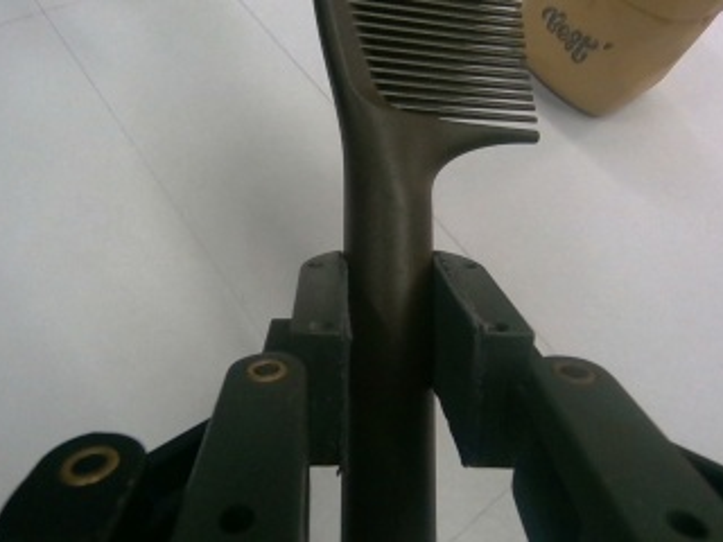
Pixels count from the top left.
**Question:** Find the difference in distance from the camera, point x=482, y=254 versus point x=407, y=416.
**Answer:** About 5.2 inches

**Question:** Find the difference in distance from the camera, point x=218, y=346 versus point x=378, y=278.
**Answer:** About 3.9 inches

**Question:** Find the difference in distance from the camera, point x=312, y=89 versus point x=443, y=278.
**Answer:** About 6.3 inches

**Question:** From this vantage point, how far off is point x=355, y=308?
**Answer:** About 3.3 inches

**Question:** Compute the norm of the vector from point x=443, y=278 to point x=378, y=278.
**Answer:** About 0.4 inches

